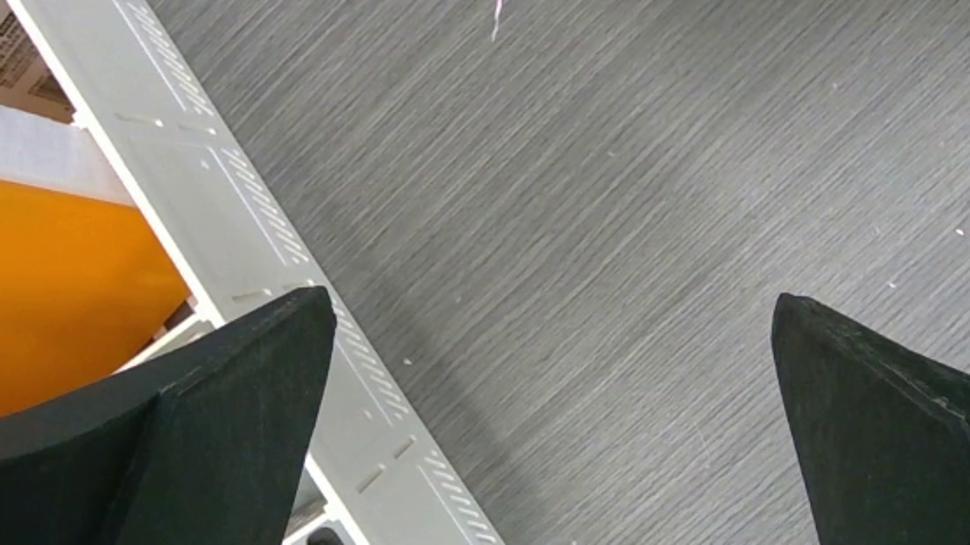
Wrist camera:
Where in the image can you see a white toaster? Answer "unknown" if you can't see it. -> unknown
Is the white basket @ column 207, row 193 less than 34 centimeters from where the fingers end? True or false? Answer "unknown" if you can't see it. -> True
